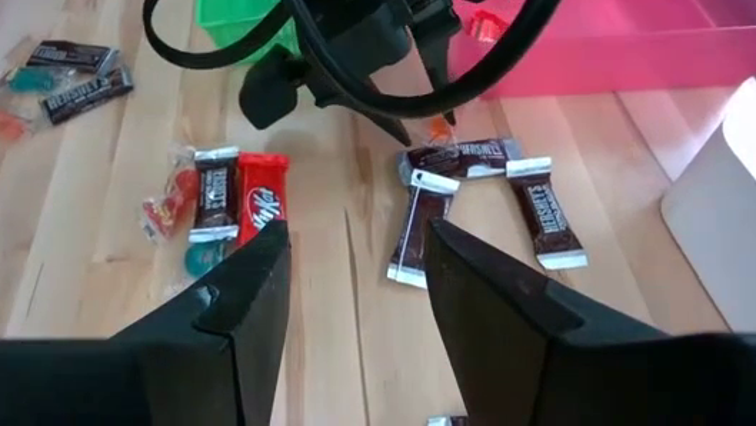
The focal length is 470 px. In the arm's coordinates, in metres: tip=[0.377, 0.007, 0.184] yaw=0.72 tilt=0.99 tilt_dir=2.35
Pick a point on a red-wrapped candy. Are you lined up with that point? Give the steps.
Red-wrapped candy: pixel (262, 167)
Going straight down, the gripper lands at: (370, 394)
Offset right in the picture ≈ -0.070 m
Offset up in the picture ≈ 0.146 m
Picture right, in the arm's axes = (cos(yaw), sin(yaw)) = (cos(0.72), sin(0.72)) = (0.752, 0.659)
Picture up, in the arm's axes = (-sin(yaw), cos(yaw)) = (-0.659, 0.752)
Move = offset right * picture right + offset up * picture up = -0.070 * (0.752, 0.659) + 0.146 * (-0.659, 0.752) = (-0.149, 0.064) m
New position = tip + move = (0.377, 0.007) + (-0.149, 0.064) = (0.228, 0.071) m
Length of the move = sqrt((-0.149)^2 + 0.064^2) = 0.162 m
Lined up (within 0.02 m)? 0.162 >= 0.02, so no
